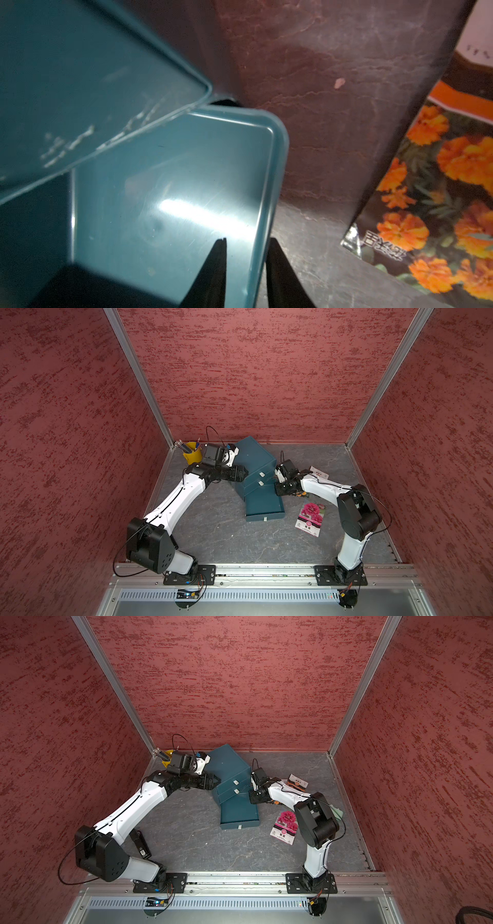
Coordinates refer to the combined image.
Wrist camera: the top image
Prompt: Robot: what's my move to the orange bag @ 440,187 in my own frame, on all axes, in millimeters? A rough figure will do.
Response: 121 millimeters right, 22 millimeters up and 24 millimeters forward.

